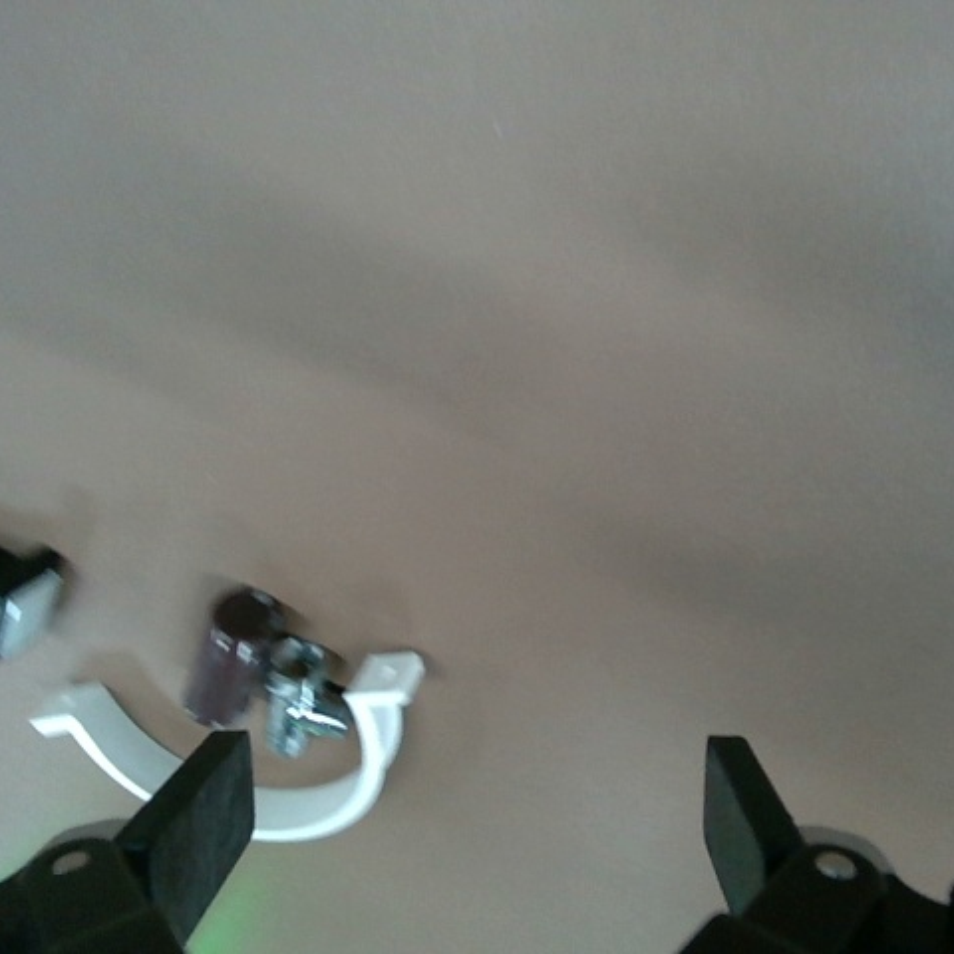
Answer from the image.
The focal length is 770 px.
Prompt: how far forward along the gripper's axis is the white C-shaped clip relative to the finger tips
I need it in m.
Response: 0.198 m

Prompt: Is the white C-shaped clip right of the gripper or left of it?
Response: left

